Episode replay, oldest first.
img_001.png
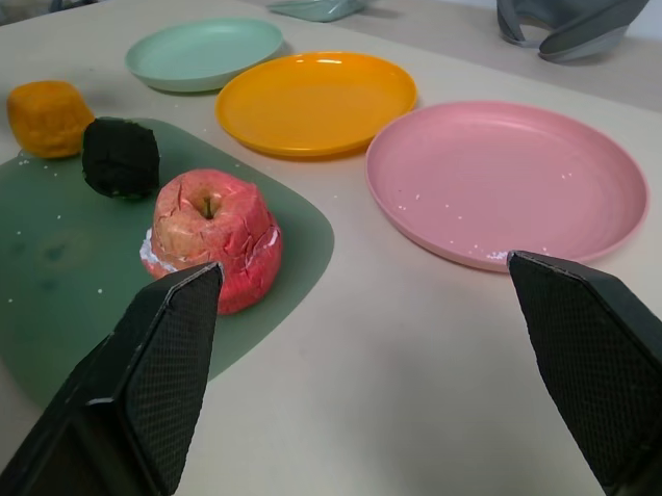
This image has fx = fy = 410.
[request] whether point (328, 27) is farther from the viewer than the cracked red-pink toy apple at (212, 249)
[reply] Yes
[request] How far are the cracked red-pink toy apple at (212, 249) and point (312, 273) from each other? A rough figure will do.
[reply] 81 mm
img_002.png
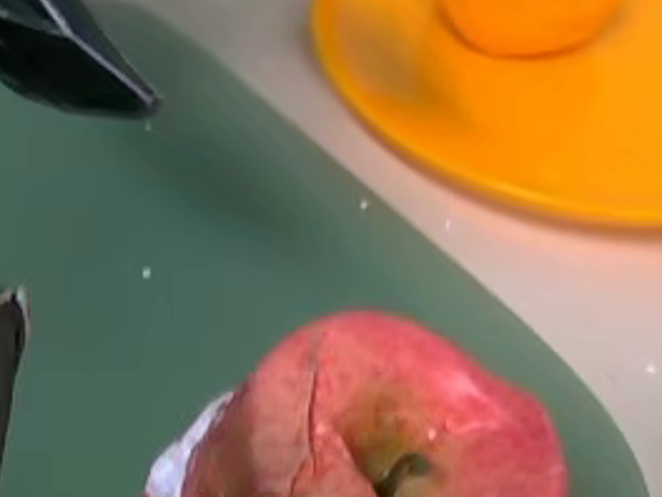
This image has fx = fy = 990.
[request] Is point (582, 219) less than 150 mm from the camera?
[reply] No
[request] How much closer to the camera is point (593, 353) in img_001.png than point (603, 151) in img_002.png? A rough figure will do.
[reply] 253 mm
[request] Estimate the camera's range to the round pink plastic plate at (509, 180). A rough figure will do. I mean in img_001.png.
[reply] 318 mm
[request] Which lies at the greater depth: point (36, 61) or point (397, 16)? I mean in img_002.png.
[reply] Point (397, 16)
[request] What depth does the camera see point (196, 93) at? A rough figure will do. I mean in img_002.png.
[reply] 337 mm
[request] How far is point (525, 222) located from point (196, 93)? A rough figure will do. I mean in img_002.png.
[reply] 118 mm
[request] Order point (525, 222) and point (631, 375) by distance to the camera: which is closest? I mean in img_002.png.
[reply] Point (631, 375)
